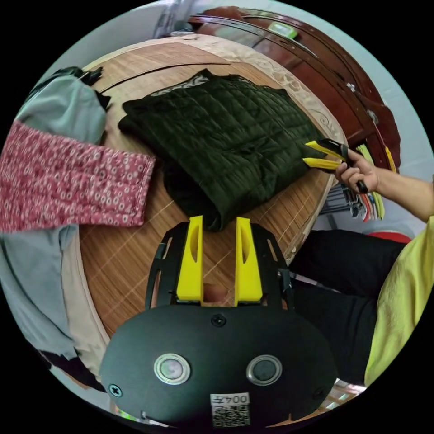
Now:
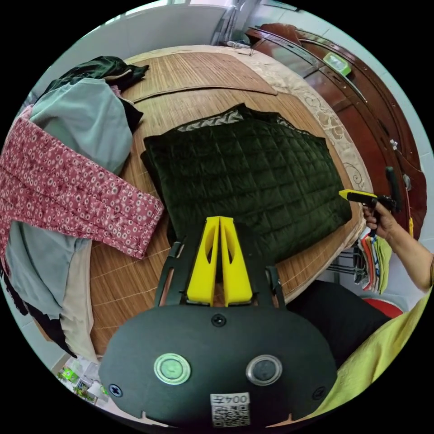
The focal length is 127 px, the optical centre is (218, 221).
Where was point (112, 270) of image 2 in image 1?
[110, 257]
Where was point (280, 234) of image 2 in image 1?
[275, 158]
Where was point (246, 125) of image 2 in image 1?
[213, 83]
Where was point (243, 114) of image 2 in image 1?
[208, 76]
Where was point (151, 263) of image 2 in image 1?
[154, 227]
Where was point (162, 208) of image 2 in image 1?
[153, 160]
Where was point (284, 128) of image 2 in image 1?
[246, 84]
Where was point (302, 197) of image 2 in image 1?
[282, 129]
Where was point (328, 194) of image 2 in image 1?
[303, 130]
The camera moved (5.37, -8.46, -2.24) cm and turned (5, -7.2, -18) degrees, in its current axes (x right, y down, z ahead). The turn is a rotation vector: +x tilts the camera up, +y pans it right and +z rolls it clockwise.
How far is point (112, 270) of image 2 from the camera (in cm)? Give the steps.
Match in image 1: (110, 257)
Lens distortion: too large to triangulate
Depth by eye ≈ 20.2 cm
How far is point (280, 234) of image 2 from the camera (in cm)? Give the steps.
Match in image 1: (275, 158)
Lens distortion: too large to triangulate
Depth by eye ≈ 23.9 cm
